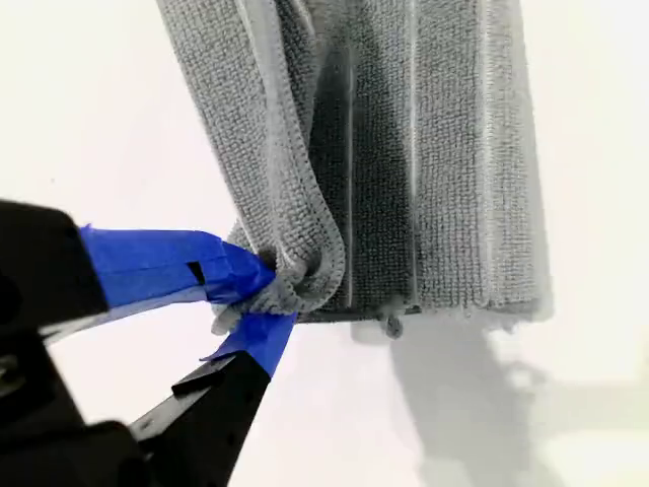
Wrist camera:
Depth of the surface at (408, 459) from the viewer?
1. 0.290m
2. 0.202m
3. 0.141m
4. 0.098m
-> 2.
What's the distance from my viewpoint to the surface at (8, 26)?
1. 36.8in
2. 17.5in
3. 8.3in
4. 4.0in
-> 2.
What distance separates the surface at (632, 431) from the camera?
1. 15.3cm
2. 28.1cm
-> 1.
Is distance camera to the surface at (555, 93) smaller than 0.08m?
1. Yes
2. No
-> 2.
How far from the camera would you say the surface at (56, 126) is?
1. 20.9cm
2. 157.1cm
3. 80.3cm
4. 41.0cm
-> 4.
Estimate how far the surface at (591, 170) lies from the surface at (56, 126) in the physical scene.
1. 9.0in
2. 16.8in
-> 2.
